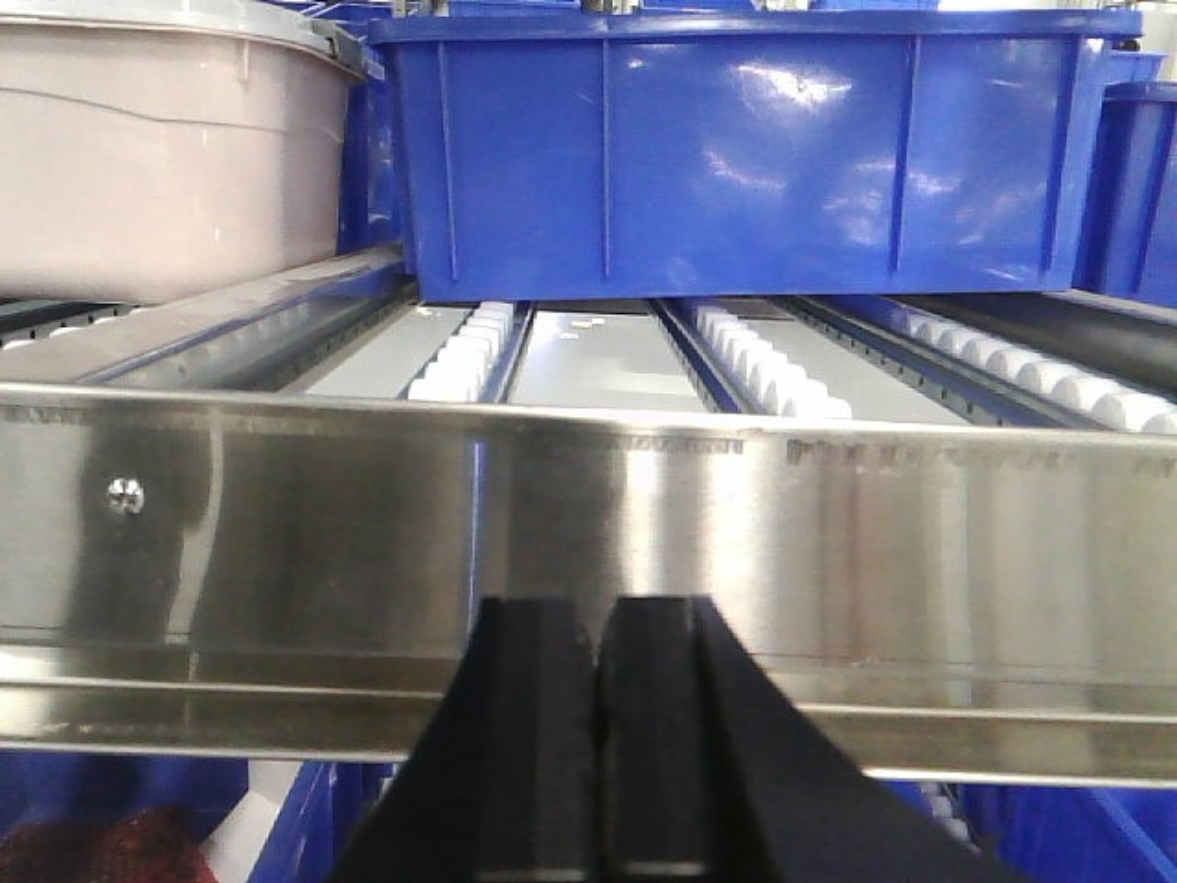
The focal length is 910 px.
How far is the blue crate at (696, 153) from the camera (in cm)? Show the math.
True size: about 43.4 cm
Edges: (398, 159), (1095, 146)
Size in the image = sqrt((1095 - 398)^2 + (159 - 146)^2) = 697 px
Distance from the camera = focal length * true size / size in the image = 910 * 43.4 / 697 = 56.7 cm
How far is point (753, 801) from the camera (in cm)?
7.2
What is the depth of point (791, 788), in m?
0.07
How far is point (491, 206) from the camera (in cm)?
58.3
